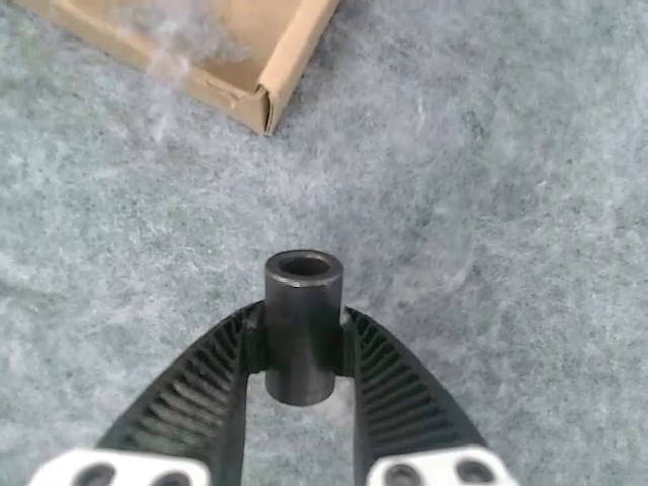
camera distance: the dark sleeve at (302, 298) less than the spot at (299, 236)? Write 1 for yes and 0 for no.

1

Is the spot at (498, 361) further back in the scene than the spot at (132, 58)? Write 1 for yes and 0 for no.

1

How far is the spot at (273, 209) from where the picture was taken?

5.8 inches

